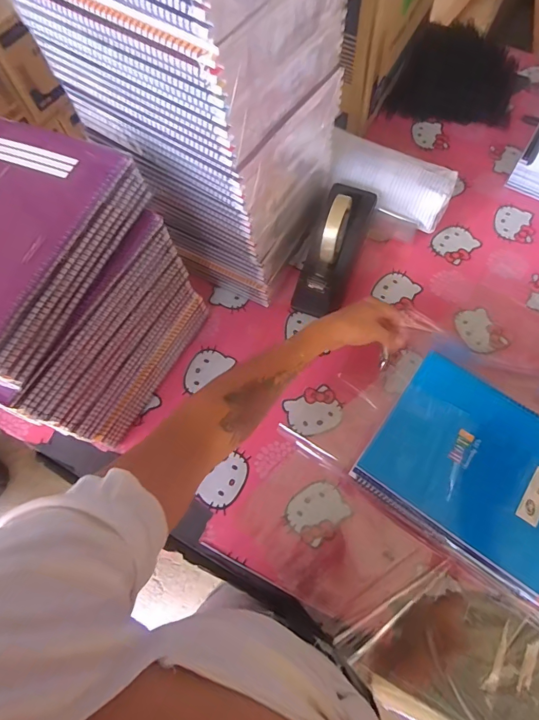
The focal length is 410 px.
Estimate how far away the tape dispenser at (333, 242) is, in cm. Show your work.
Edges: (356, 187), (310, 316)
Real size ≈ 21.3 cm
Size in pixels = √((356 − 310)² + (316 − 187)²) = 137 px
Distance = focal length × real size / size in pixels = 410 × 21.3 / 137 = 63.7 cm
